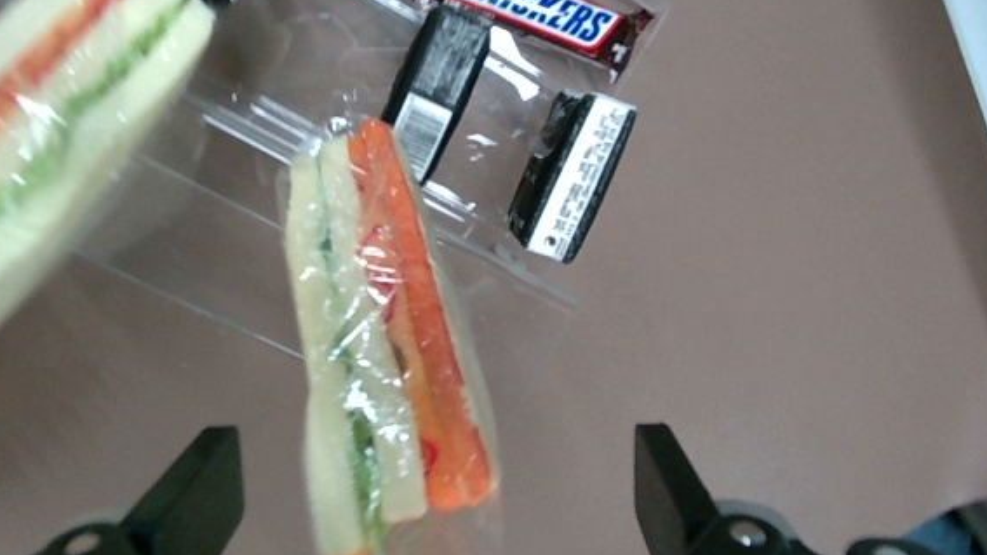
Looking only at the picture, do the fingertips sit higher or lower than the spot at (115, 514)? higher
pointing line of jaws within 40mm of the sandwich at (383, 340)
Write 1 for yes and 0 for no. 1
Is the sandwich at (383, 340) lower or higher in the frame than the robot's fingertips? higher
